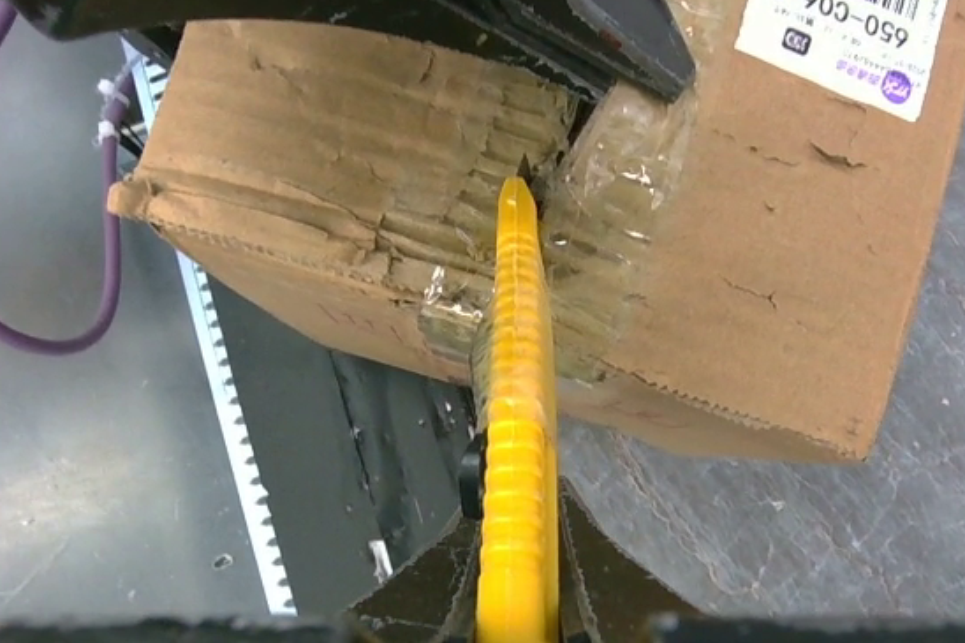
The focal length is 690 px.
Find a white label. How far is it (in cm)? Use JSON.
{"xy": [856, 32], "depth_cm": 16.7}
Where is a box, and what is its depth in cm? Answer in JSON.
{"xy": [738, 229], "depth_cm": 16.0}
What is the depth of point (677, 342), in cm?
16.1
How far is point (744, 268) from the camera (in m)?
0.161
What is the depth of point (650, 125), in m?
0.151
